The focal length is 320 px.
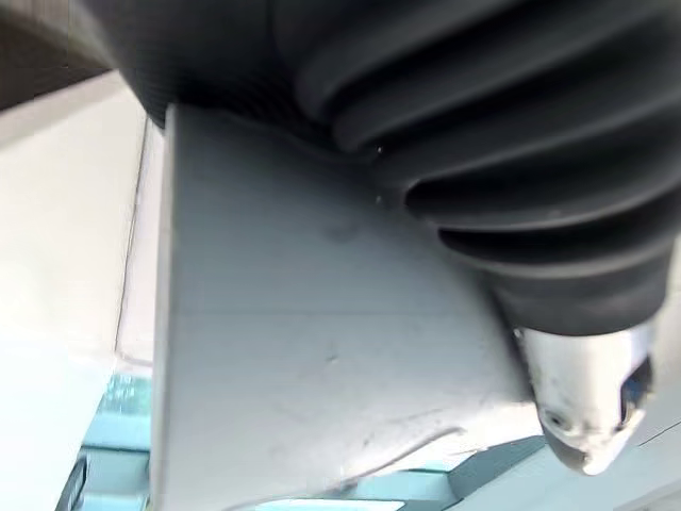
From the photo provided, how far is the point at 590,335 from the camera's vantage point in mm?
66

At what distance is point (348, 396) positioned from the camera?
0.214 feet

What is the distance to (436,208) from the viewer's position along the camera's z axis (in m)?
0.063

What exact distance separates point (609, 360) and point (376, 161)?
2.53 inches

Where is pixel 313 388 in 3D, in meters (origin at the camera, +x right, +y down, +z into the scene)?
(-0.007, 0.024, 0.063)

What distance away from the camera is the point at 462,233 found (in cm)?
6.8

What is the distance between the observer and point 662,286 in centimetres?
6.1

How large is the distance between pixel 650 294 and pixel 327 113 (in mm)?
70

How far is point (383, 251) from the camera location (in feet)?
0.232

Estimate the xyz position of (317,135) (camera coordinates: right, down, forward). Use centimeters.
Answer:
(-0.7, -2.6, 6.6)

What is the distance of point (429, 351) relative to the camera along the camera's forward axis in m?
0.074

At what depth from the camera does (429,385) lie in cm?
7.3

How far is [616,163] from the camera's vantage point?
50 mm

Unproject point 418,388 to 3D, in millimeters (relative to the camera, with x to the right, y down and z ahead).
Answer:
(15, 28, 72)

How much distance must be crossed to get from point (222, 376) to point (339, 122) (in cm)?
5.1

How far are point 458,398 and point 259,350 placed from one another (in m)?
0.048

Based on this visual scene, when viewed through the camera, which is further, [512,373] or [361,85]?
[512,373]

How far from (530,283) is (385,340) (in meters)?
0.031

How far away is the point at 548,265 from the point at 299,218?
48mm

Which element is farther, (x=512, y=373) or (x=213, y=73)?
(x=512, y=373)
